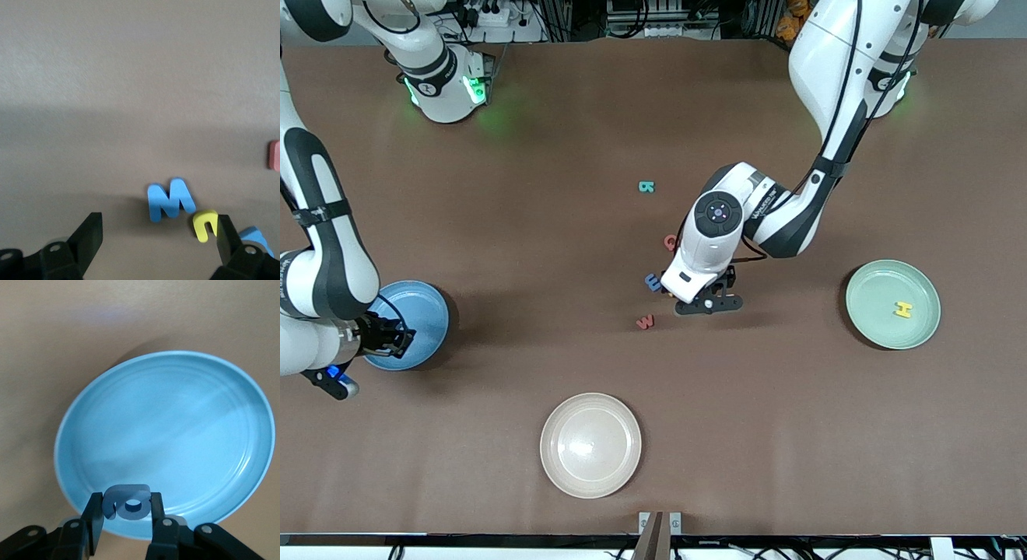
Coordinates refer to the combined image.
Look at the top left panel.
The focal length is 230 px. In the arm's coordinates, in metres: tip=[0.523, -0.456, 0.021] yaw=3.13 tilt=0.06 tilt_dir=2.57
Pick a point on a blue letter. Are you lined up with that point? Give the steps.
Blue letter: pixel (171, 200)
Going straight down, the gripper lands at: (159, 214)
Gap right in the image: about 0.010 m
Gap up in the image: about 0.013 m
Image right, in the arm's axes = (cos(yaw), sin(yaw)) = (cos(3.13), sin(3.13)) = (-1.000, 0.012)
Image up, in the arm's axes = (-sin(yaw), cos(yaw)) = (-0.012, -1.000)
Move = gap right * image right + gap up * image up = 0.010 * (-1.000, 0.012) + 0.013 * (-0.012, -1.000) = (-0.010, -0.013) m
New position = tip + move = (0.523, -0.456) + (-0.010, -0.013) = (0.513, -0.469) m
Length of the move = sqrt((-0.010)^2 + (-0.013)^2) = 0.016 m
Lined up (within 0.02 m)? 0.016 < 0.02, so yes
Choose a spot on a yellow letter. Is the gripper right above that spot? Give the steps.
Yellow letter: pixel (200, 225)
Going straight down, the gripper lands at: (159, 214)
Gap right in the image: about 0.034 m
Gap up in the image: about -0.010 m
Image right, in the arm's axes = (cos(yaw), sin(yaw)) = (cos(3.13), sin(3.13)) = (-1.000, 0.012)
Image up, in the arm's axes = (-sin(yaw), cos(yaw)) = (-0.012, -1.000)
Move = gap right * image right + gap up * image up = 0.034 * (-1.000, 0.012) + (-0.010) * (-0.012, -1.000) = (-0.034, 0.010) m
New position = tip + move = (0.523, -0.456) + (-0.034, 0.010) = (0.489, -0.446) m
Length of the move = sqrt((-0.034)^2 + 0.010^2) = 0.035 m
Lined up (within 0.02 m)? 0.035 >= 0.02, so no
